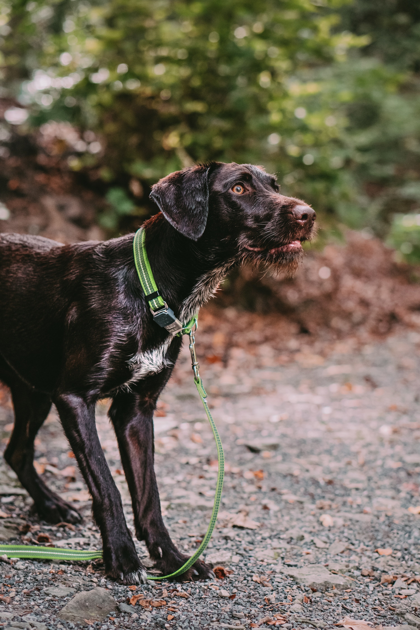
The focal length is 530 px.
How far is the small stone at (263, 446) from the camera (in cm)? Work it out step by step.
Opposite edges: (246, 447), (278, 442)
Actual span ≈ 31.1 cm
Apparent span = √((278 − 246)² + (447 − 442)²) = 32 px
Depth = focal length × actual span ÷ apparent span = 530 × 31.1 ÷ 32 = 515.1 cm
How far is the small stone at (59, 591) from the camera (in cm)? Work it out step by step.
Opposite edges: (43, 591), (75, 591)
Actual span ≈ 14.9 cm
Apparent span = 75 − 43 = 32 px
Depth = focal length × actual span ÷ apparent span = 530 × 14.9 ÷ 32 = 246.8 cm
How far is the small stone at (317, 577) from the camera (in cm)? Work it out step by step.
Opposite edges: (289, 567), (345, 589)
Actual span ≈ 32.3 cm
Apparent span = √((345 − 289)² + (589 − 567)²) = 60 px
Depth = focal length × actual span ÷ apparent span = 530 × 32.3 ÷ 60 = 285.3 cm
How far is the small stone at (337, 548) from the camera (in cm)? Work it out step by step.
Opposite edges: (328, 547), (346, 547)
Actual span ≈ 11.1 cm
Apparent span = 346 − 328 = 18 px
Depth = focal length × actual span ÷ apparent span = 530 × 11.1 ÷ 18 = 326.8 cm
